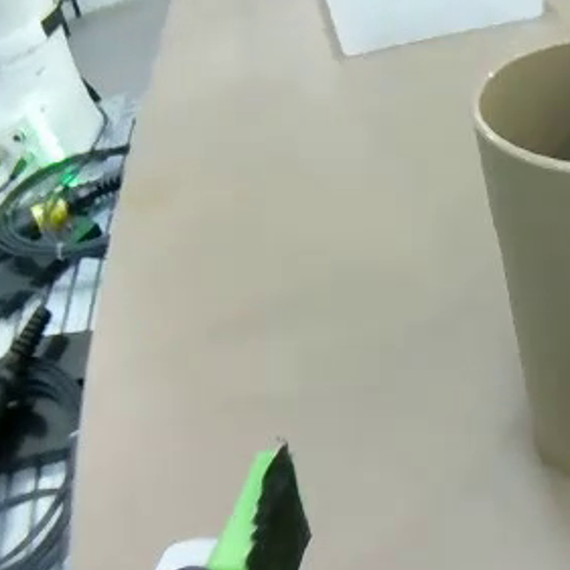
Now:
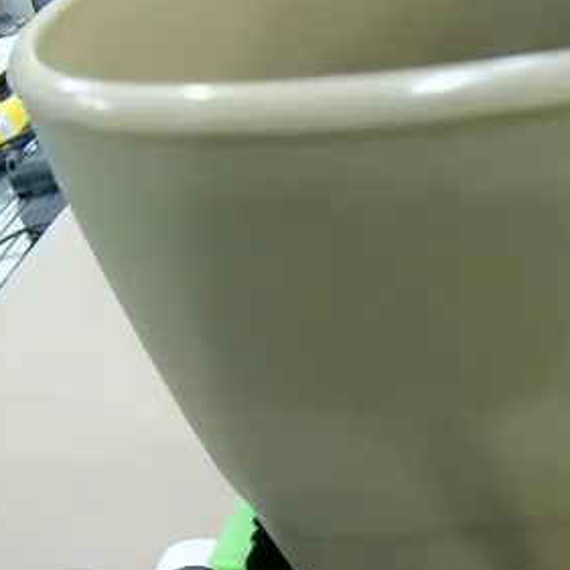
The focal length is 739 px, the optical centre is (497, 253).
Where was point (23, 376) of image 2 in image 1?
[167, 375]
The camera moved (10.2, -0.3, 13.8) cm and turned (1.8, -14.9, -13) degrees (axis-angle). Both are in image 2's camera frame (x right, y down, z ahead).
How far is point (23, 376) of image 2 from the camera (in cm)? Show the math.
Same point in image 1: (167, 375)
Lens distortion: too large to triangulate
Depth by eye ≈ 24.9 cm
